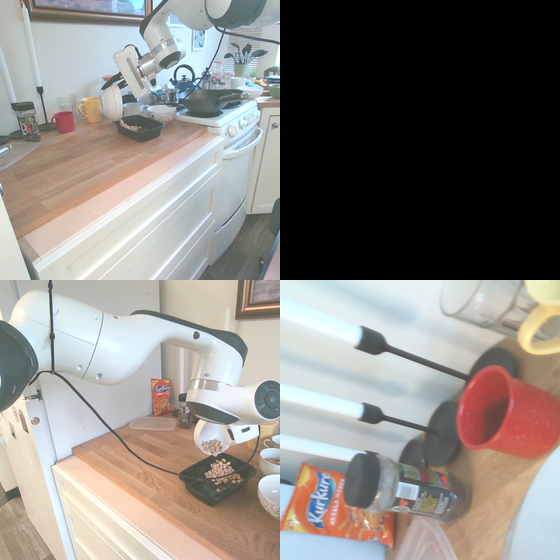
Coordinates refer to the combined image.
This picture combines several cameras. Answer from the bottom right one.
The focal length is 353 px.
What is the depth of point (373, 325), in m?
0.464
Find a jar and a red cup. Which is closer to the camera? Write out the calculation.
Jar: at (409, 490), depth: about 41.1 cm
Red cup: at (508, 414), depth: about 31.5 cm
Depths: 31.5 < 41.1
Answer: red cup
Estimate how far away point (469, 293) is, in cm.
34.4
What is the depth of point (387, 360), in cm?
50.5
